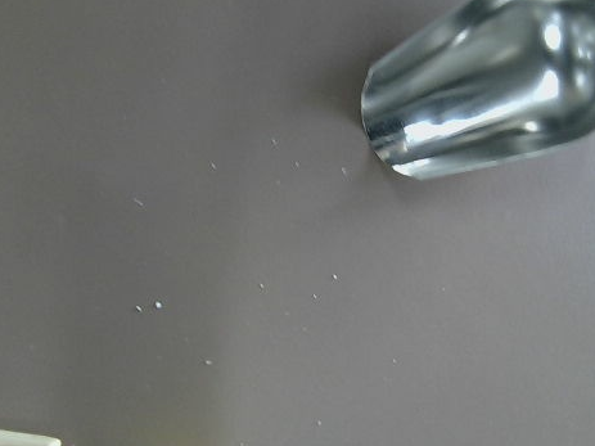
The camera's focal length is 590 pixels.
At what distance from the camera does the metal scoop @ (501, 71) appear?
I'd say 32.0 centimeters.

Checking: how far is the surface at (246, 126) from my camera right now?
The camera is 35.1 centimeters from the surface at (246, 126).

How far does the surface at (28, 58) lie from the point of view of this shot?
35.1 centimeters, roughly.

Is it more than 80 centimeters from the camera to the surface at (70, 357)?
No.

